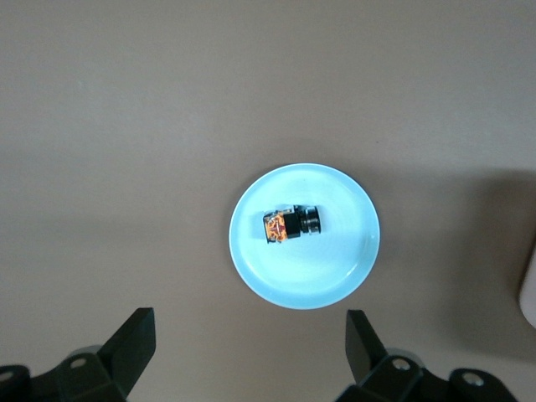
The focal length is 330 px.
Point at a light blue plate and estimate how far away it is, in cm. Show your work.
Location: (310, 271)
Opposite edges: (229, 236), (378, 236)
Apparent size = 378 - 229 = 149 px
Actual size ≈ 18.6 cm
Distance from the camera = focal length * actual size / apparent size = 330 * 18.6 / 149 = 41.2 cm
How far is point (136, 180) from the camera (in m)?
0.41
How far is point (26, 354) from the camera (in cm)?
45.1
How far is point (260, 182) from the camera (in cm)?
39.8
